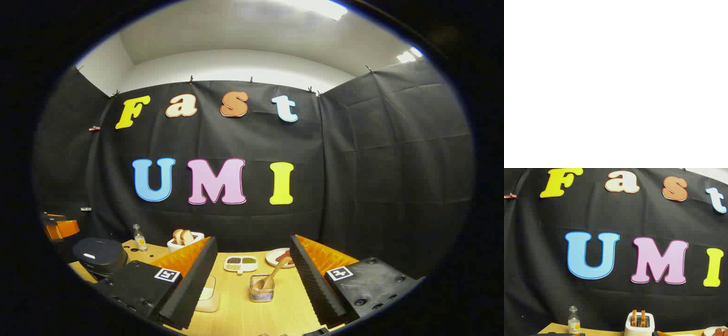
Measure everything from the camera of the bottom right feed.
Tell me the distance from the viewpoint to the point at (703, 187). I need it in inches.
About 35.5 inches.
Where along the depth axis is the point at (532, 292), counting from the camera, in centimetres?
That's 79.3 centimetres.
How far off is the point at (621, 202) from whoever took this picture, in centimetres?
Depth: 88.9 centimetres.
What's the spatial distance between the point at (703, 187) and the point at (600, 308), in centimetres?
About 122.8 centimetres.
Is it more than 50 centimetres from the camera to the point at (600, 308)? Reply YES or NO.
YES.
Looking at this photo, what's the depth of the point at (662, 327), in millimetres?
Estimated at 735 millimetres.
